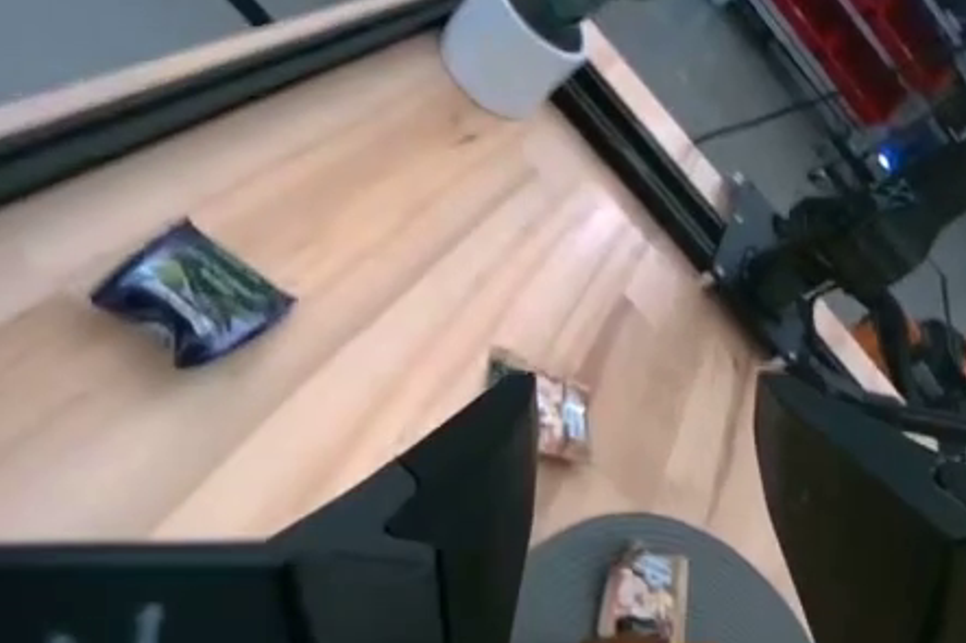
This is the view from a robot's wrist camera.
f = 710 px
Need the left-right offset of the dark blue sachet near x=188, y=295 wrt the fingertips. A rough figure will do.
left by 0.18 m
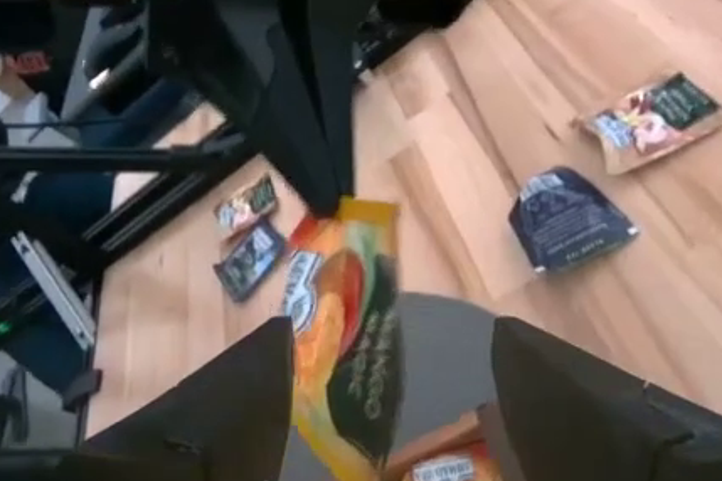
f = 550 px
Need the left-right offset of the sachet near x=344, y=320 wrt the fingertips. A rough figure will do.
left by 0.01 m
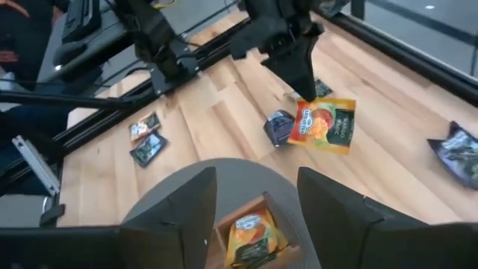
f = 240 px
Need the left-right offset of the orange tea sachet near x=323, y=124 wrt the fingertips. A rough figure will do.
right by 0.10 m
